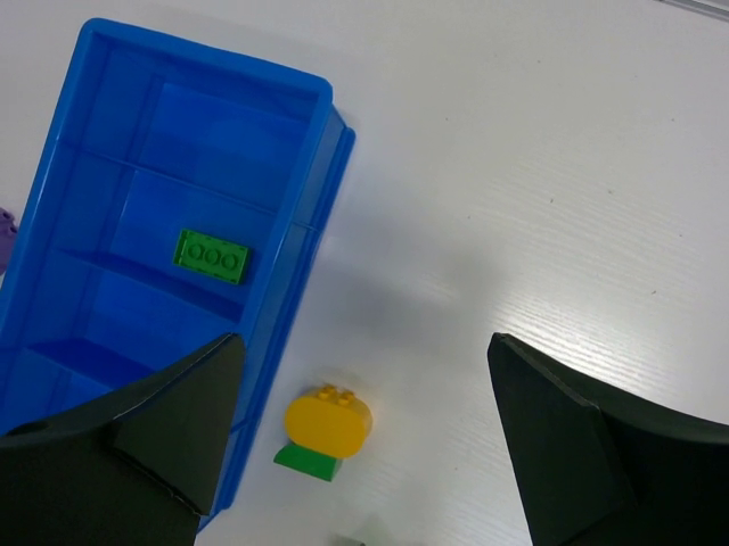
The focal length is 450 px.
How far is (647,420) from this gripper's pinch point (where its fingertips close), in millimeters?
89

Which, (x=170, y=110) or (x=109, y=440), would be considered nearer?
(x=109, y=440)

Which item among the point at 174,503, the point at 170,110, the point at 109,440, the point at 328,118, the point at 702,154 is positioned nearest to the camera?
the point at 109,440

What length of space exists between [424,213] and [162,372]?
270 mm

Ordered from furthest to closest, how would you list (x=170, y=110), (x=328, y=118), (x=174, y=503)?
(x=170, y=110), (x=328, y=118), (x=174, y=503)

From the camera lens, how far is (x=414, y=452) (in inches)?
13.77

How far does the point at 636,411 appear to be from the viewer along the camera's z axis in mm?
81

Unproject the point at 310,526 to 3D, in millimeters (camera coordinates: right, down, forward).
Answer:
(-51, 203, 365)

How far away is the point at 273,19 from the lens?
1.239ft

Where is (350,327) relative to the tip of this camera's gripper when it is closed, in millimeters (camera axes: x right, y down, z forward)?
(-15, 18, 212)

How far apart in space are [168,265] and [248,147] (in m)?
0.124

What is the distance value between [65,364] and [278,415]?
172 mm

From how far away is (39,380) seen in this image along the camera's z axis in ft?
1.226

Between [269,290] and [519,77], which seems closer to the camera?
[269,290]

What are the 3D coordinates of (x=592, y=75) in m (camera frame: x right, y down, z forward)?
(0.163, -0.151, 0.329)

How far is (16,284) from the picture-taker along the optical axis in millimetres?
325

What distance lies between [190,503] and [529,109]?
13.23 inches

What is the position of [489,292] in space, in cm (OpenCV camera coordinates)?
(8.8, 1.1, 34.1)

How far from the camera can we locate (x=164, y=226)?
0.389 m

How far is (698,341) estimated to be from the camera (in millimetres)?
313

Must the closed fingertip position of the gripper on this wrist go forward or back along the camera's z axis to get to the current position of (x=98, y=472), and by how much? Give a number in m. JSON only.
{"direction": "back", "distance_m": 0.079}

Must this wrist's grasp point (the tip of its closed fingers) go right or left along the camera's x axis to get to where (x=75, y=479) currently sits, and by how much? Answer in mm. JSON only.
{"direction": "left", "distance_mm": 40}

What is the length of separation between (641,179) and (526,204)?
0.270 feet

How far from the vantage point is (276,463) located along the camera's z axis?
37.1 cm

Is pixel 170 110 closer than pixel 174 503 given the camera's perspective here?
No

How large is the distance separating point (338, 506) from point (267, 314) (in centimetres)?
17.3

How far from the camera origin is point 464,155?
346mm
